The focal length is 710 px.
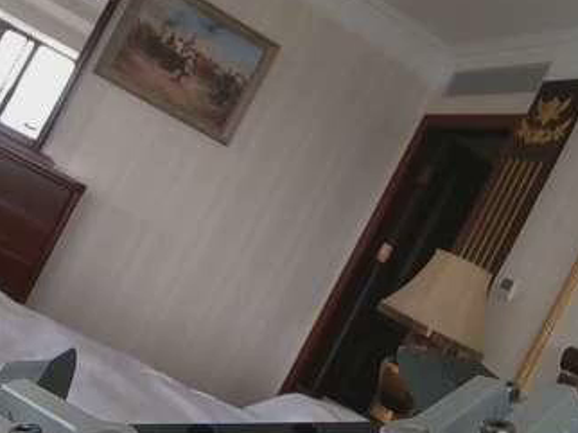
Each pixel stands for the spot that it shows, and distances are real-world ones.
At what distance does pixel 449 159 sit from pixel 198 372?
178.7 cm

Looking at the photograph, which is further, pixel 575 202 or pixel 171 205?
pixel 171 205

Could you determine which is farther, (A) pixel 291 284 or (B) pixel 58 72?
(A) pixel 291 284

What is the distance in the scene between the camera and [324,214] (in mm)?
3980

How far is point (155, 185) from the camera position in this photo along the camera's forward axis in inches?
142.09

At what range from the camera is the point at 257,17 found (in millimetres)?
3688

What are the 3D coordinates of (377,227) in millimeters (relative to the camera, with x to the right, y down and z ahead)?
(475, 57, 3972)

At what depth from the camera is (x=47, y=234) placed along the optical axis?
2.993 metres

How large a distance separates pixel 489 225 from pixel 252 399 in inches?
64.67

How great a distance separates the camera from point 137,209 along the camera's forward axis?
11.774 ft

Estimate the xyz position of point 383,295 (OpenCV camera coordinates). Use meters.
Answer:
(0.501, 0.427, 3.954)

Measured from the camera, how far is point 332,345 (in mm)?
3950

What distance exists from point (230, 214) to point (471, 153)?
1.317 metres

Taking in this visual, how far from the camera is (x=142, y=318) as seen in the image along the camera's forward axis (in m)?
3.673

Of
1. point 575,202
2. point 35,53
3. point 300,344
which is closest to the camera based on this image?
point 575,202

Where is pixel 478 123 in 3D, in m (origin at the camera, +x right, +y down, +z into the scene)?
(0.919, -0.461, 3.609)

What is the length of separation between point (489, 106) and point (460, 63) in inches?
19.61

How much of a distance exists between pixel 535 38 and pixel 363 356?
1.832m

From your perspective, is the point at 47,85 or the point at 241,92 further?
the point at 241,92

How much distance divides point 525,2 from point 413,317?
154.3 cm

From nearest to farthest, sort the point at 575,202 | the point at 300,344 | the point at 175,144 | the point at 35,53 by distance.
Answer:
the point at 575,202 → the point at 35,53 → the point at 175,144 → the point at 300,344

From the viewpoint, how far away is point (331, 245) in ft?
13.185

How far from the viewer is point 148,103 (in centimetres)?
353.2
